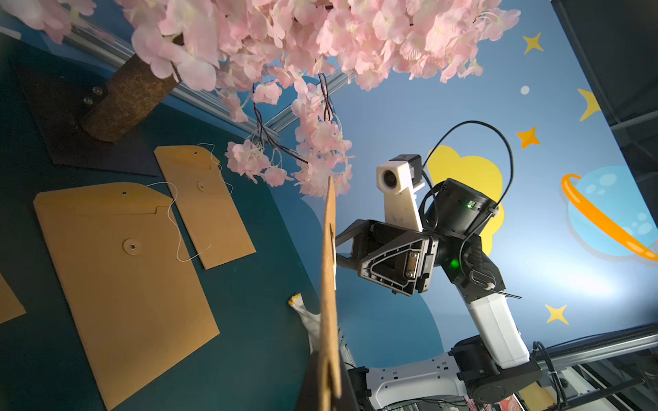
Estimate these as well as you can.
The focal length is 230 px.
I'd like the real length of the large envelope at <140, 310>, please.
24.2 centimetres

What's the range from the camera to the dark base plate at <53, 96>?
31.7 centimetres

